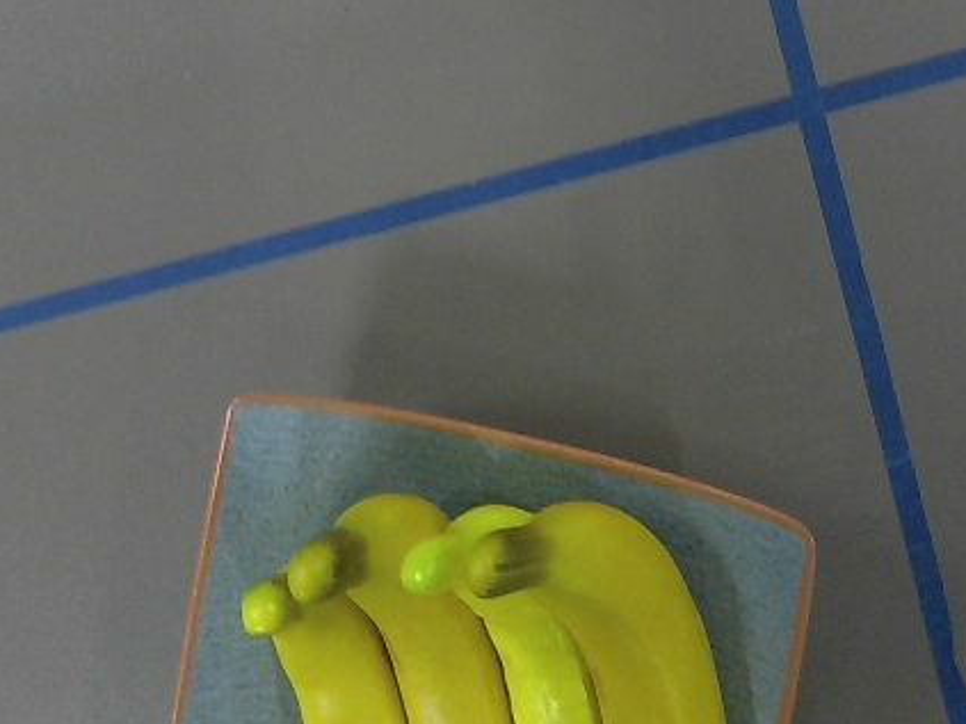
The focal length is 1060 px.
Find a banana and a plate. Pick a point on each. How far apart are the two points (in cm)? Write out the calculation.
Banana: at (332, 652), depth ≈ 35.1 cm
Plate: at (300, 457), depth ≈ 37.1 cm
Difference across the image ≈ 6.2 cm
Depth difference = 37.1 − 35.1 = 2.0 cm
Total distance = √(difference across the image² + depth difference²) = √(6.2² + 2.0²) = 6.5 cm
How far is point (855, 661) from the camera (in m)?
0.414
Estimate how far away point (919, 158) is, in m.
0.401
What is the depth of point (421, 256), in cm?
42.4
